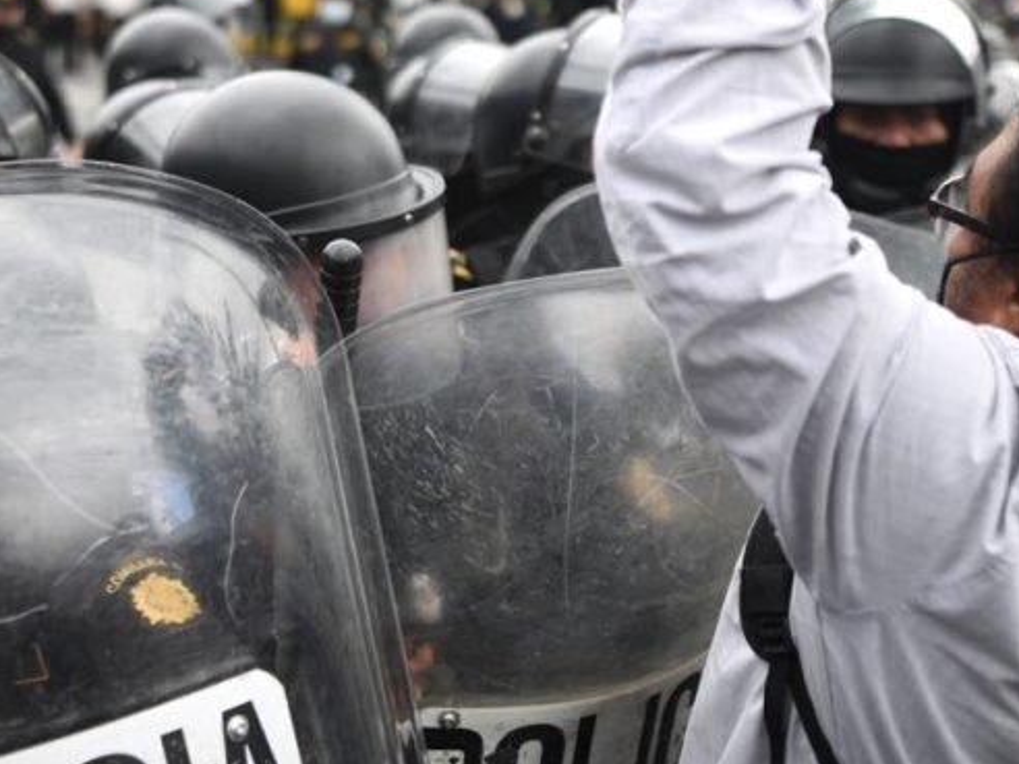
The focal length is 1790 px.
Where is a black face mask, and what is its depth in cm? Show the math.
Pixel: (885, 170)
Opposite edges: (827, 168), (947, 172)
Apparent span = √((947 - 827)² + (172 - 168)²) = 120 px
Physical span ≈ 16.1 cm
Depth = focal length · physical span / apparent span = 1790 · 16.1 / 120 = 240.2 cm
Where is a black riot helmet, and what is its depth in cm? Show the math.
Pixel: (322, 177)
Opposite edges: (208, 98), (448, 266)
Apparent span = √((448 - 208)² + (266 - 98)²) = 293 px
Physical span ≈ 31.8 cm
Depth = focal length · physical span / apparent span = 1790 · 31.8 / 293 = 194.3 cm
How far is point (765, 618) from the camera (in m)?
1.166
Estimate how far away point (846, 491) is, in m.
1.051
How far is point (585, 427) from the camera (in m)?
1.370
